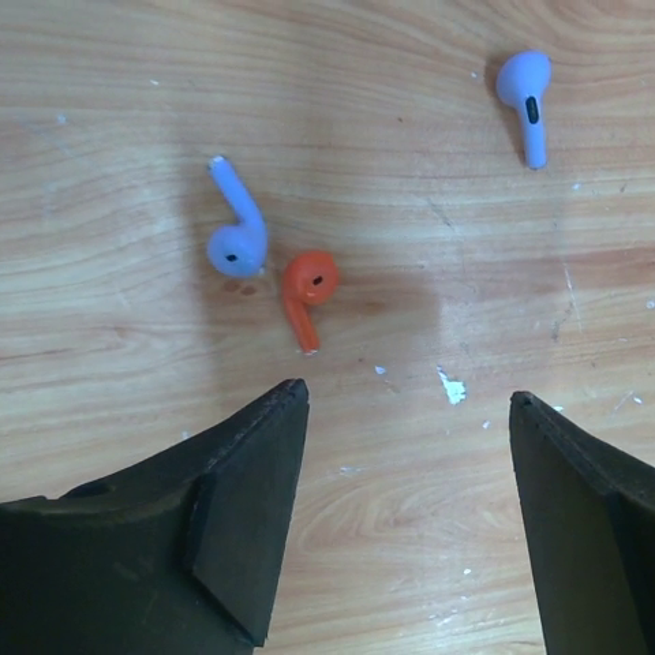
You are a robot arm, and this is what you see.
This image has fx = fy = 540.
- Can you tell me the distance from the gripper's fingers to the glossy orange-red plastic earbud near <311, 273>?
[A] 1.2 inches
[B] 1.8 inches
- [B] 1.8 inches
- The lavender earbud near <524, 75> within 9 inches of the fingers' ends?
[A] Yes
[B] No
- [A] Yes
